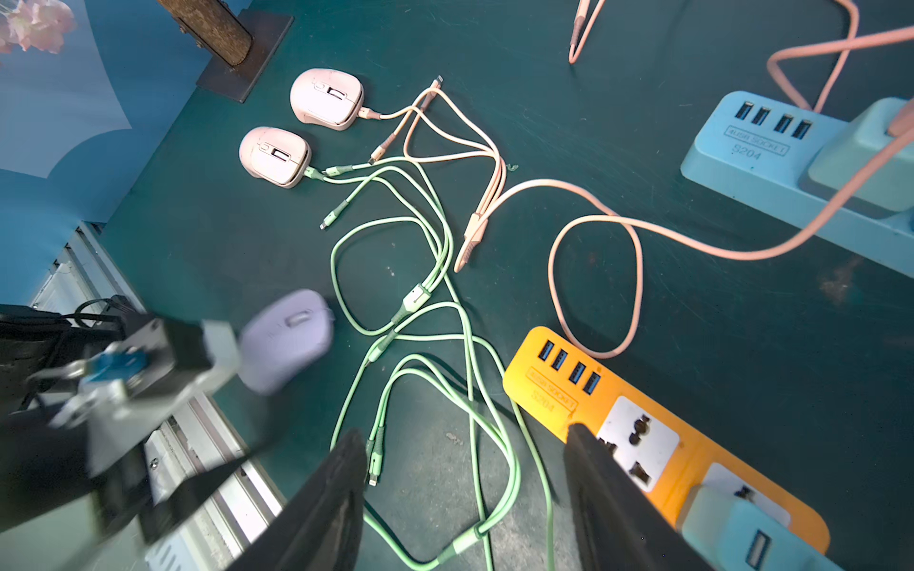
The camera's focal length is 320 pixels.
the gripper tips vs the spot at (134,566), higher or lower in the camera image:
higher
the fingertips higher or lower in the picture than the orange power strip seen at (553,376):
lower
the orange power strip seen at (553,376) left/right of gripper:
right
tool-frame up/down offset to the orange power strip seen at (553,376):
down: 2.5 in
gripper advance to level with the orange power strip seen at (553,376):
3.7 in
